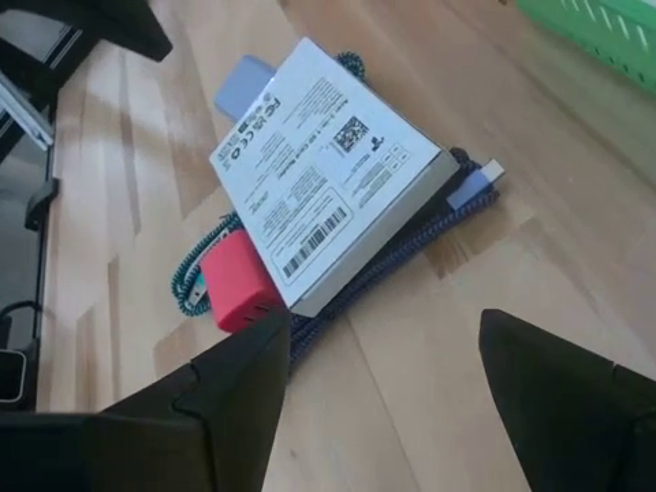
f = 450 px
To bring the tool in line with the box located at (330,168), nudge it left.
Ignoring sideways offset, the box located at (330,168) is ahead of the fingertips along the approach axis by 87 mm.
